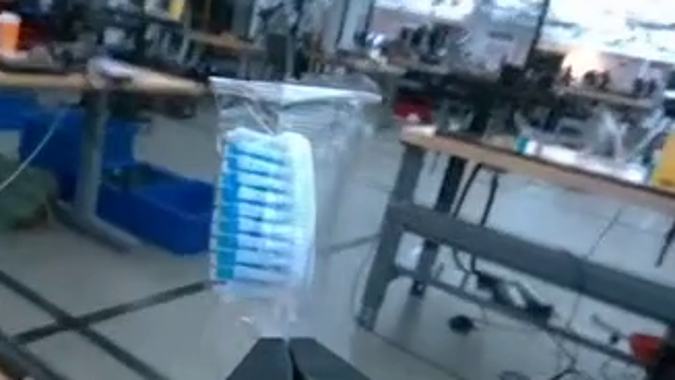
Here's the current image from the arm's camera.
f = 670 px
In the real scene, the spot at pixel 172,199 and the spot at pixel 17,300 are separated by one hundred fourteen centimetres, point to point.
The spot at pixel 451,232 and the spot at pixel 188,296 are one hundred two centimetres apart.
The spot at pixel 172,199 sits three hundred nineteen centimetres from the camera.
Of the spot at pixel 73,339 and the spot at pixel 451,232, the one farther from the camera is the spot at pixel 451,232.
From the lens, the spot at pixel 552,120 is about two hundred ninety-four centimetres away.
